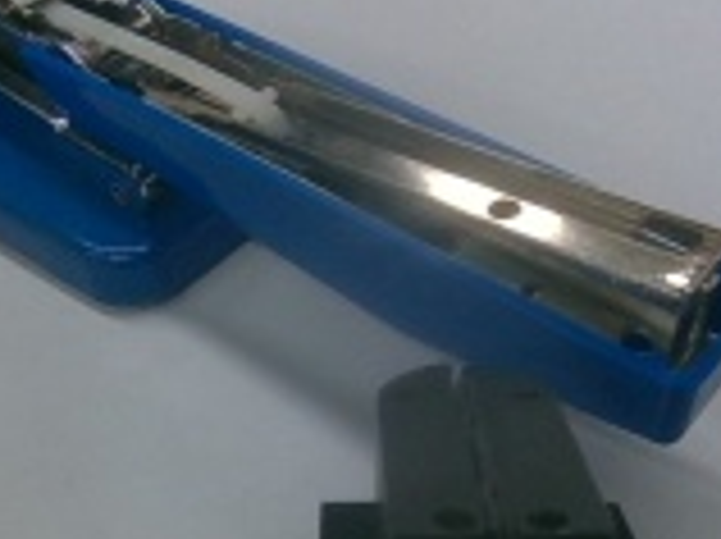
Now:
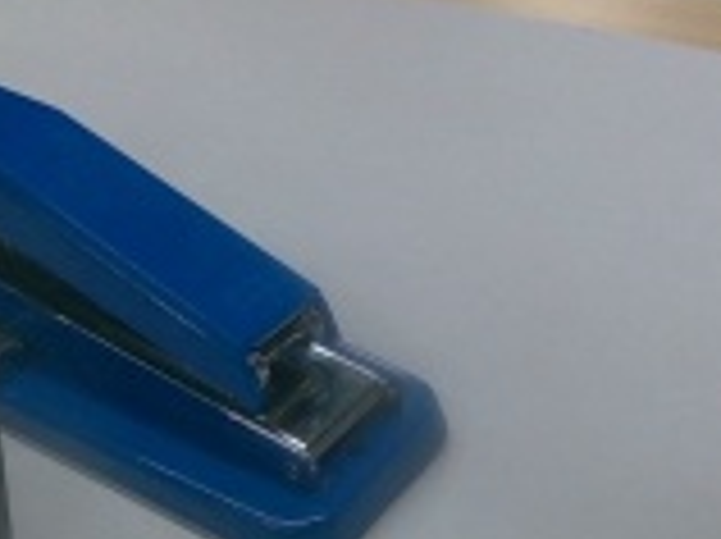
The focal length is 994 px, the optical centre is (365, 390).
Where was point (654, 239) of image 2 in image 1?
[587, 1]
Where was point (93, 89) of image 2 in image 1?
out of view
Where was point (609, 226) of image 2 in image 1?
out of view
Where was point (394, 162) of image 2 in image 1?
out of view
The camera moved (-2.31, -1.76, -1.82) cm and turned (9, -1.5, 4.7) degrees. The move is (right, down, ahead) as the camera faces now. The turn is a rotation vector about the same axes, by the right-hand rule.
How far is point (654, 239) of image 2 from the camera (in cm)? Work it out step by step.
Same point in image 1: (587, 1)
Lens distortion: small
Without the rotation = (587, 1) rotated by (-9, 1.5, -4.7) degrees = (578, 153)
Disparity in y = 153 − 239 = -86 px
Pixels from centre = 153 − 390 = -237 px
Depth = (focal length × move down − pixels from centre × move ahead) / disparity = (994 × (-1.76) − (-237) × (-1.82)) / (-86) = (-1749.44 − 431.34) / (-86) = -2180.78 / (-86) = 25.4 cm
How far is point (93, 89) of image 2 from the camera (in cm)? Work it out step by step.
Same point in image 1: out of view, so can't triangulate
Depth by eye ≈ 34.3 cm
